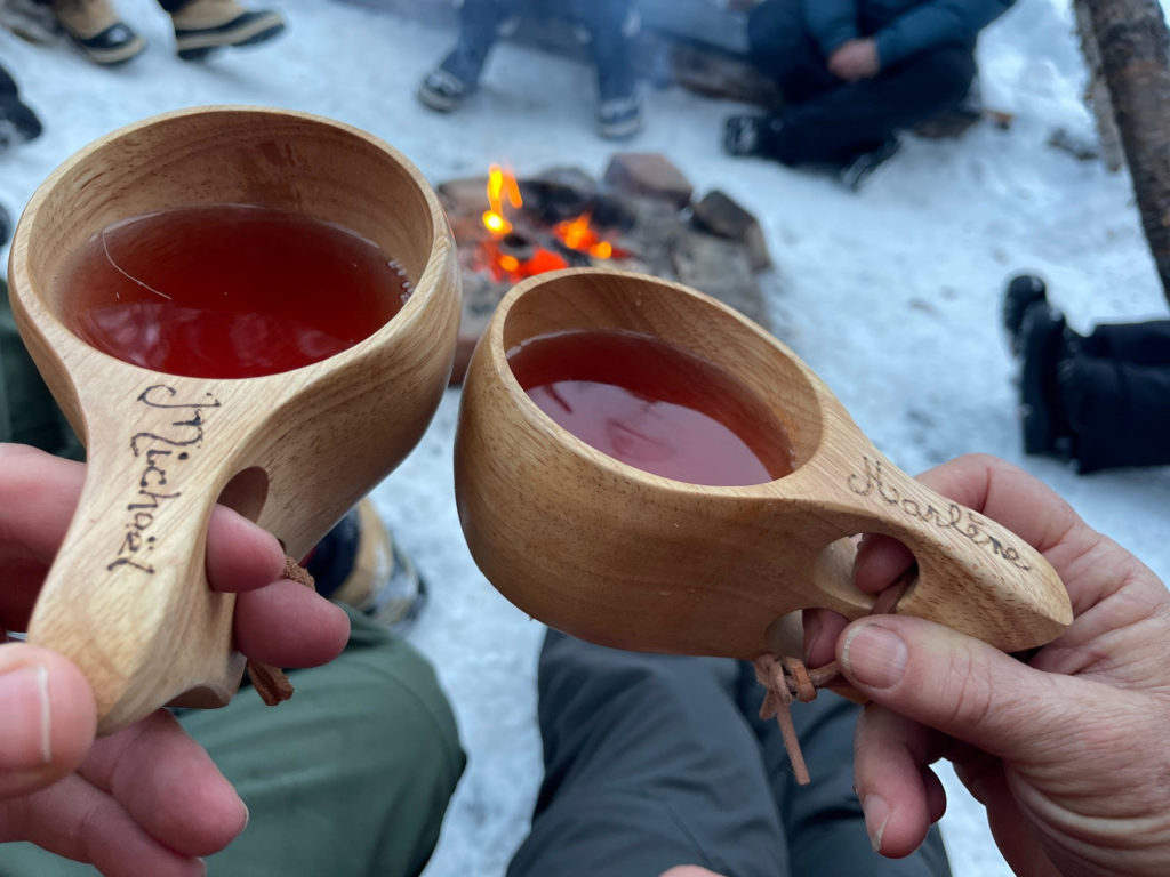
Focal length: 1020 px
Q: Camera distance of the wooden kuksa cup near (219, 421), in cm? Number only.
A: 19.1
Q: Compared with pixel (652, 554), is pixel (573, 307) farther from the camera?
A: yes
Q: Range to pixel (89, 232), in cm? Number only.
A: 23.4
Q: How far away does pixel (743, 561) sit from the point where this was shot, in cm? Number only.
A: 23.5
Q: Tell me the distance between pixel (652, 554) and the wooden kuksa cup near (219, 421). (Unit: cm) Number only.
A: 9.5
